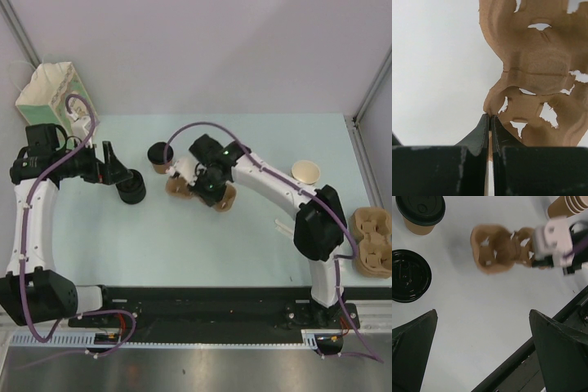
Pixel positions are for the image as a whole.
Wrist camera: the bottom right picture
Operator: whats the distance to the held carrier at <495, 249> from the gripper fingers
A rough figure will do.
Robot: The held carrier at <495, 249> lies roughly 26 cm from the fingertips.
